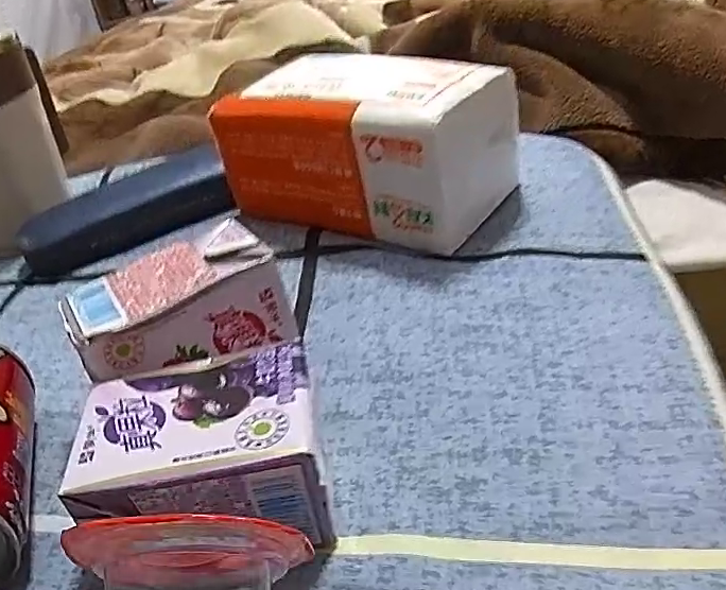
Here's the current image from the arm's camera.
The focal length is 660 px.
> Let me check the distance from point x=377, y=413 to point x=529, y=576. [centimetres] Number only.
7.7
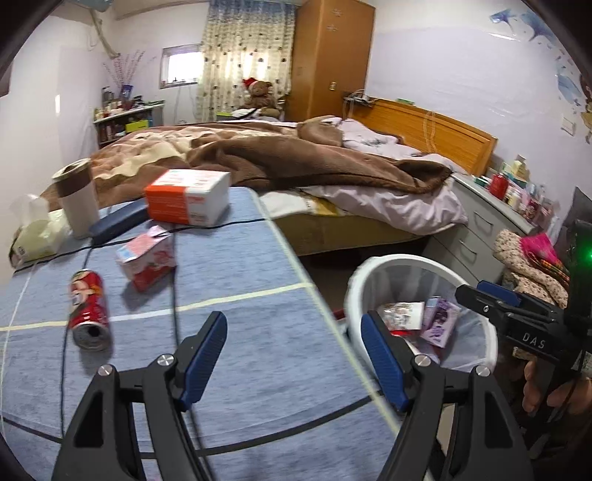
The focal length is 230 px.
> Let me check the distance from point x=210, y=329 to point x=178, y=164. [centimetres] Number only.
71.9
